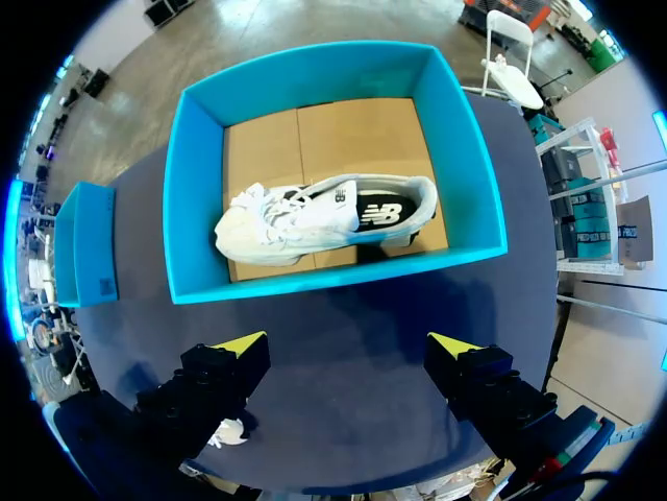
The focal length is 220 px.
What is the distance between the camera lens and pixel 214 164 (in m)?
0.292

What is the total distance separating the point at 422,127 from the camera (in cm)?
32.0

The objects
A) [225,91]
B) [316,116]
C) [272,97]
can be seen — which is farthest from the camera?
[316,116]

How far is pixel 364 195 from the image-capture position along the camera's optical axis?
280mm

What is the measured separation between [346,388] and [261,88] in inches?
19.99

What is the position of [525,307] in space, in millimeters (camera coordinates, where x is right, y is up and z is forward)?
(365, -104, 333)

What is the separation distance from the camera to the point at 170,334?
0.324 meters

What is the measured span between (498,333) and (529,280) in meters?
0.128

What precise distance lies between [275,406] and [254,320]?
17.9 centimetres

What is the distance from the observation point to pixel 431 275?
328 millimetres

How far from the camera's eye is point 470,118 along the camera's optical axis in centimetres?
19.0

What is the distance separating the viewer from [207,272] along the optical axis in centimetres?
26.1

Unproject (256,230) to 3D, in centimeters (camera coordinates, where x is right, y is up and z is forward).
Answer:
(-10.6, 3.1, 23.9)

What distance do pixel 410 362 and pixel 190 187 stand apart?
430mm

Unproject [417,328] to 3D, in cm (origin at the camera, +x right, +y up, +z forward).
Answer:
(11.2, -11.5, 33.0)

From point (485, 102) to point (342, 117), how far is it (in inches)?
13.20

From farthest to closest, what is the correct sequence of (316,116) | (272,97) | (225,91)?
1. (316,116)
2. (272,97)
3. (225,91)

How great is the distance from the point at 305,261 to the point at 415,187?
0.611ft

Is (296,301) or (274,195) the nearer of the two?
(274,195)

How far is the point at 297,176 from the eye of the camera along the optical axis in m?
0.322

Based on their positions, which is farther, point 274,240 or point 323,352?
point 323,352

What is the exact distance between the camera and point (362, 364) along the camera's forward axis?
330mm

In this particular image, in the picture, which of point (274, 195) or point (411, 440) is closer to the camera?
point (274, 195)
